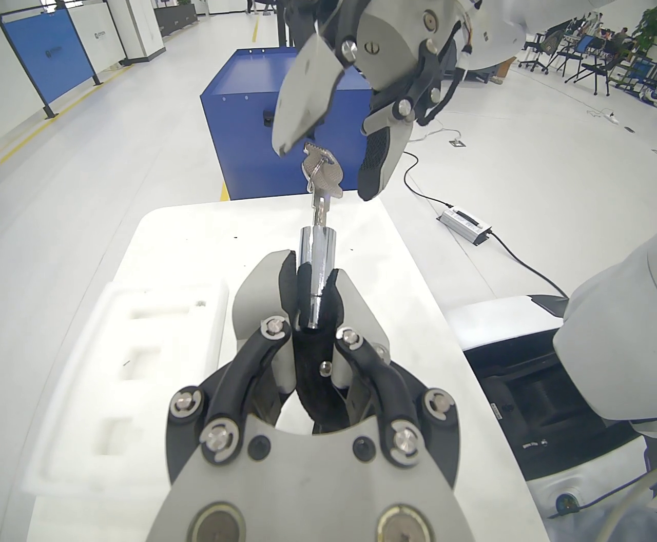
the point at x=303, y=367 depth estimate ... 0.11 meters
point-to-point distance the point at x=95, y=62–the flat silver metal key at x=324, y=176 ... 5.95 meters
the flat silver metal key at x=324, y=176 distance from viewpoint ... 0.13 meters
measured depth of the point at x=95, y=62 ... 3.52 meters
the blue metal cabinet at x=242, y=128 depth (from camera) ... 0.57 meters
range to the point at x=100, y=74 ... 3.89 meters
